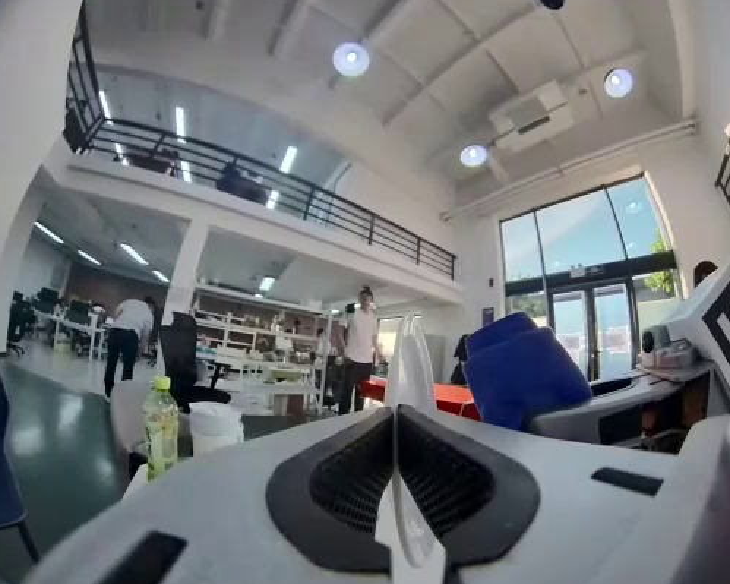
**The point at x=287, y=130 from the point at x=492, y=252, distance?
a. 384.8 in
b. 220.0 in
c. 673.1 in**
b

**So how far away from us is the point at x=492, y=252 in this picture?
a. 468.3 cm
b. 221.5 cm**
a

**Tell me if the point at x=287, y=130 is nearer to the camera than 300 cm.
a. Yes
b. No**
b

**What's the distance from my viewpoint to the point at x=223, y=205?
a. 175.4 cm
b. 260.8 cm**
b

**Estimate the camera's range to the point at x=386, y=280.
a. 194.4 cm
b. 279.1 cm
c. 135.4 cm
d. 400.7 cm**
d

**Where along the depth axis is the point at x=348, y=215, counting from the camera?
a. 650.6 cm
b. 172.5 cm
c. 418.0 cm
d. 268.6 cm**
c

